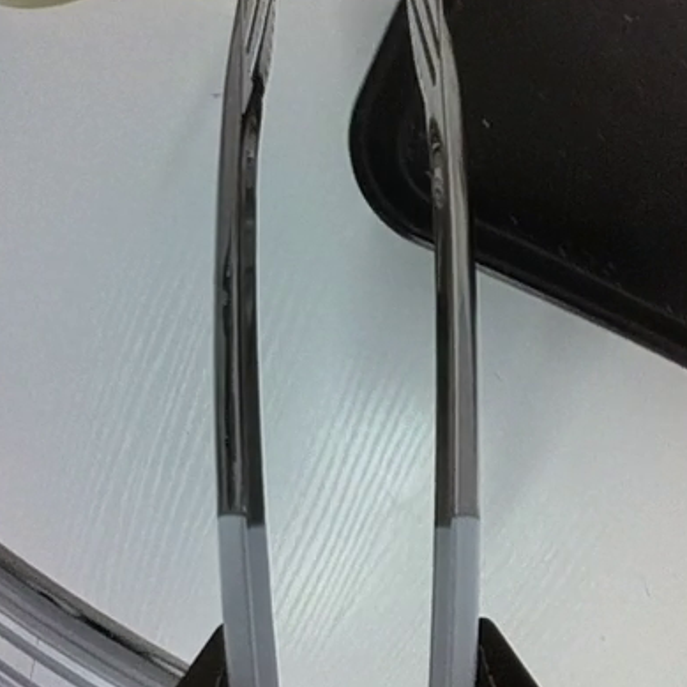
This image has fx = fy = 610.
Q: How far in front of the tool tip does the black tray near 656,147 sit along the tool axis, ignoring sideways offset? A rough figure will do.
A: Roughly 15 centimetres.
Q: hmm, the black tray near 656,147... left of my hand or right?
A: Right, I think.
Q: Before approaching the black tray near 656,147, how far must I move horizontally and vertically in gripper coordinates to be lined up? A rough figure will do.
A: It's 11 centimetres to the right and 6 centimetres up in the gripper's frame.
